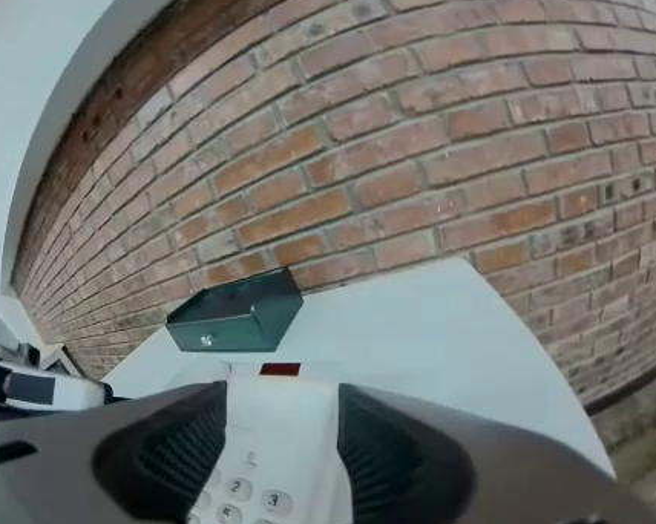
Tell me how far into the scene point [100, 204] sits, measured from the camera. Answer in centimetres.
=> 47.3
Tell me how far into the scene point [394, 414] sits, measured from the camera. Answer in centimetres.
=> 7.0
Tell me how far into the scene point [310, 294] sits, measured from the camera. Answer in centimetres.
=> 47.2
